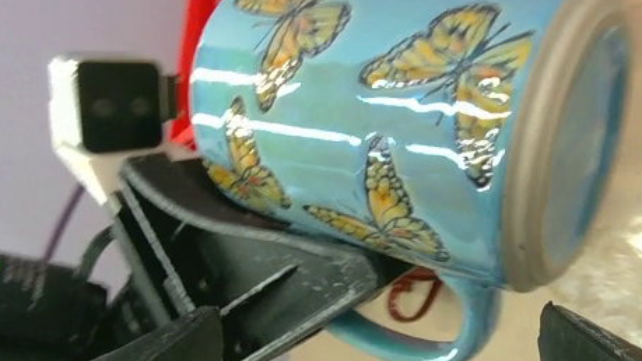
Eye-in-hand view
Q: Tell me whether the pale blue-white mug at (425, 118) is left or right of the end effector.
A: right
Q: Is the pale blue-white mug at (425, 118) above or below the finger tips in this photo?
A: above
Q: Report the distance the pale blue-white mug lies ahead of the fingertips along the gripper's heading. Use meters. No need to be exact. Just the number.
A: 0.02
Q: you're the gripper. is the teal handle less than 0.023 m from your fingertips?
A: no
